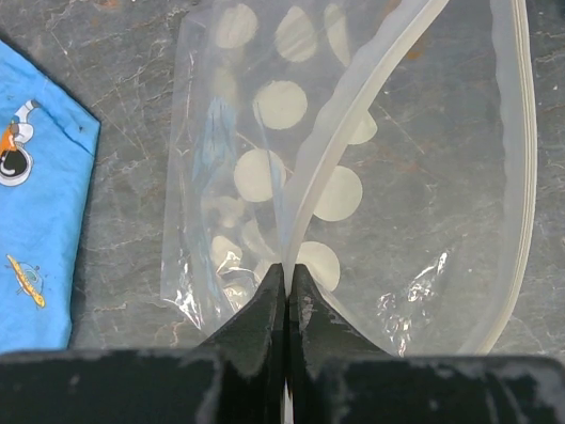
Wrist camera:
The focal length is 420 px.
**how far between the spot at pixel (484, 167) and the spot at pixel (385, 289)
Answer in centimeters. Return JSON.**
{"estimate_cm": 11}

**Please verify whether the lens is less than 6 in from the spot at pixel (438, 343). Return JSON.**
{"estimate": false}

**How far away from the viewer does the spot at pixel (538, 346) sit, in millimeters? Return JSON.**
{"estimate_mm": 299}

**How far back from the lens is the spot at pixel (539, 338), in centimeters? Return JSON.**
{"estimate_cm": 30}

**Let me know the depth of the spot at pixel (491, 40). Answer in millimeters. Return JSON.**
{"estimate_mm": 268}

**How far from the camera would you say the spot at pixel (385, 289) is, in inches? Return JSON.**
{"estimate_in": 12}

